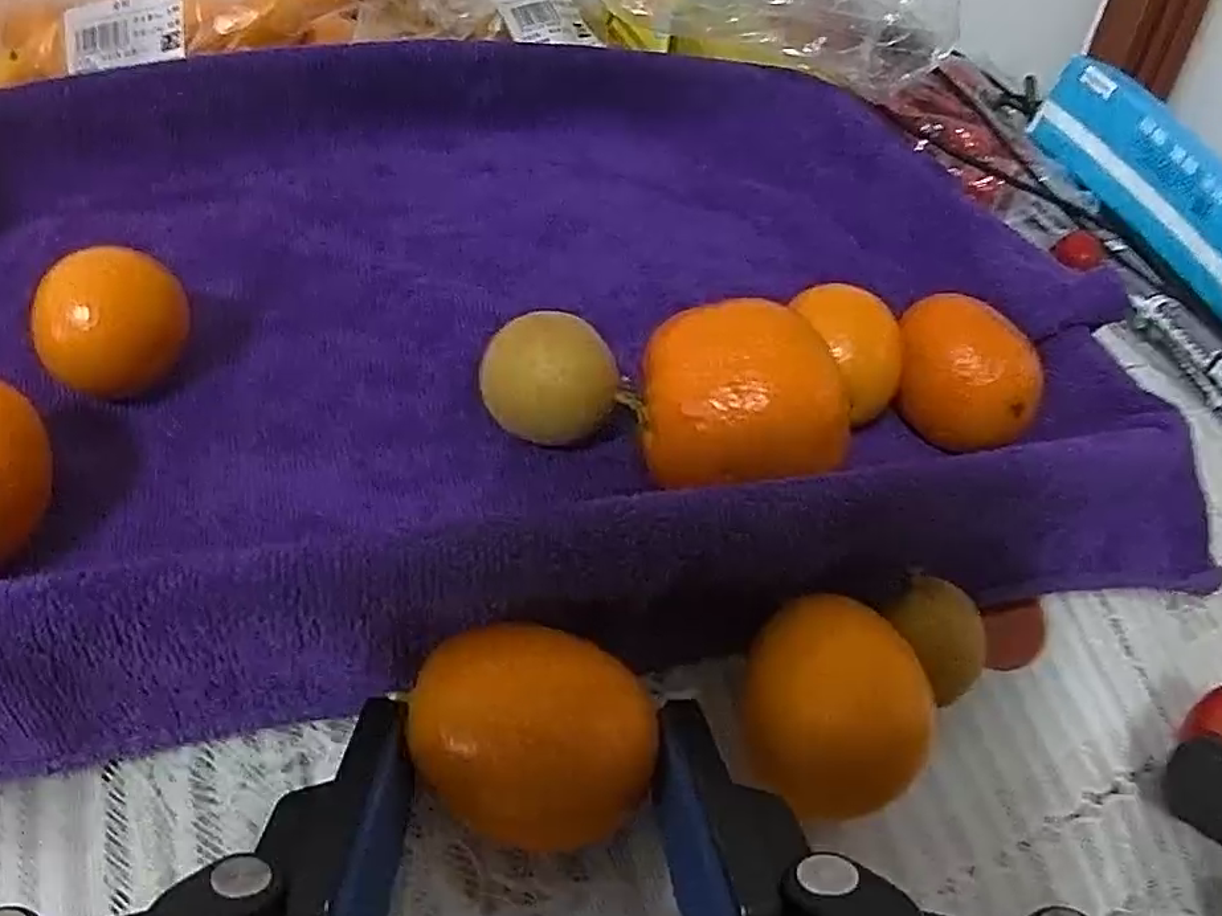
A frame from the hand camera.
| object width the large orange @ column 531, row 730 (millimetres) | 35 |
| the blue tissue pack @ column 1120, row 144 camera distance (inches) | 11.1 |
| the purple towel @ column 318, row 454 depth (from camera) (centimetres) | 15.8 |
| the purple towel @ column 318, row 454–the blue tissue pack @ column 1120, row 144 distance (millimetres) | 383 |
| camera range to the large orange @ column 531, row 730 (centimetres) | 10.3 |
